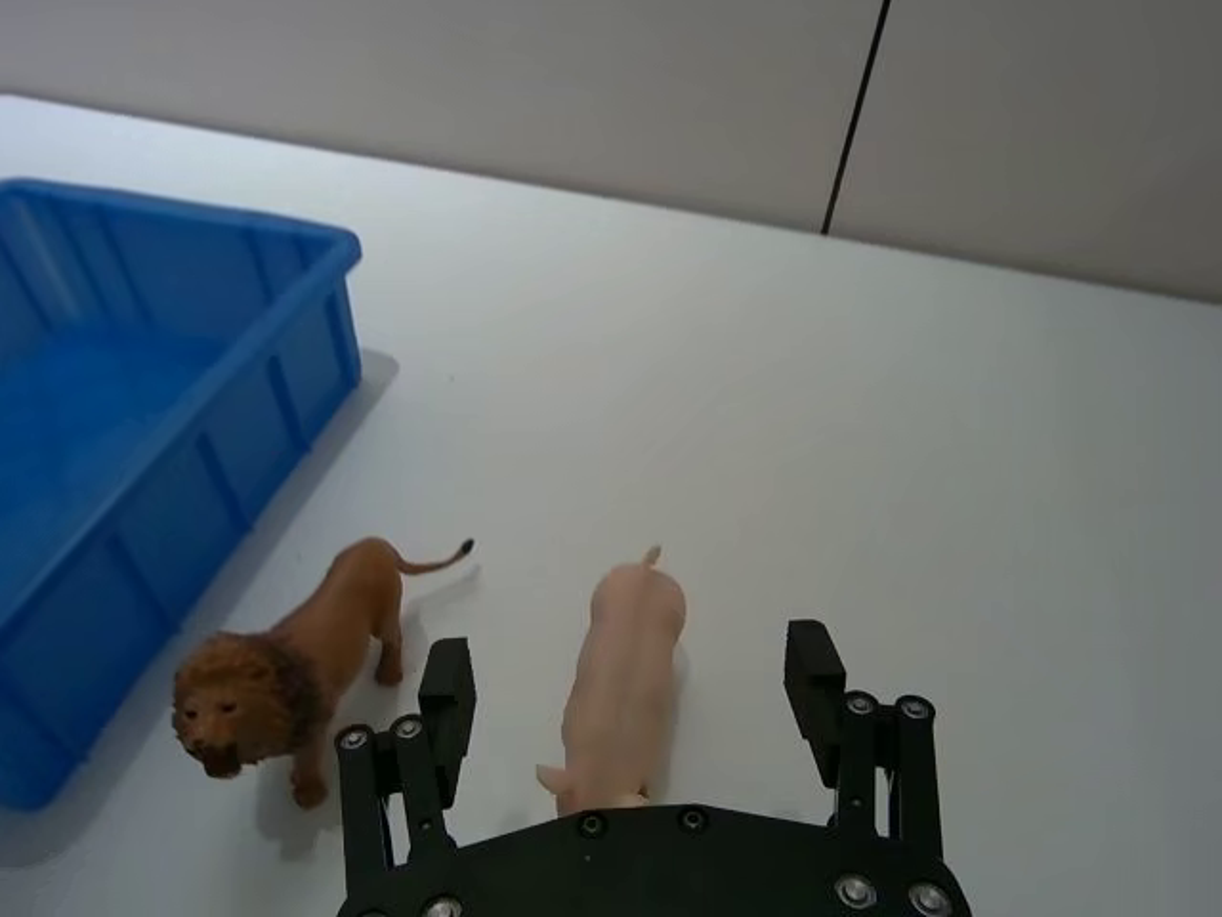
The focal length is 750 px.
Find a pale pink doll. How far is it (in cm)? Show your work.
Location: (629, 677)
Edge pixels: (578, 670), (674, 701)
Size in pixels = sqrt((674 - 578)**2 + (701 - 670)**2) = 101 px
True size ~ 3.0 cm
Distance = focal length * true size / size in pixels = 750 * 3.0 / 101 = 22.3 cm
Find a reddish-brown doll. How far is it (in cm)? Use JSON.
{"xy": [289, 669], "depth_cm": 18.7}
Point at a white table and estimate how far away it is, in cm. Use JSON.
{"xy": [993, 440], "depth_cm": 35.8}
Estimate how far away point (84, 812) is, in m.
0.215
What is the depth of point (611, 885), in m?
0.105
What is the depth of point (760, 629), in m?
0.275
